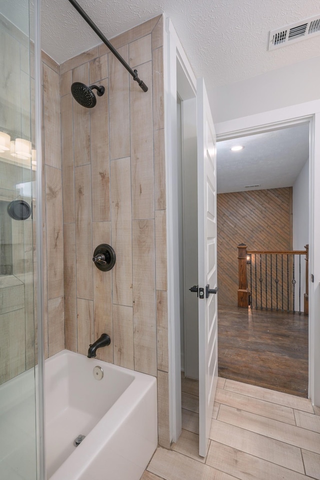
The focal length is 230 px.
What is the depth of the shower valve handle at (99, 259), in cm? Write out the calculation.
Edges: (92, 259), (105, 259)
Physical span: about 7.9 cm
Span in the image = 105 - 92 = 13 px
Distance = focal length * physical span / span in the image = 230 * 7.9 / 13 = 139.8 cm
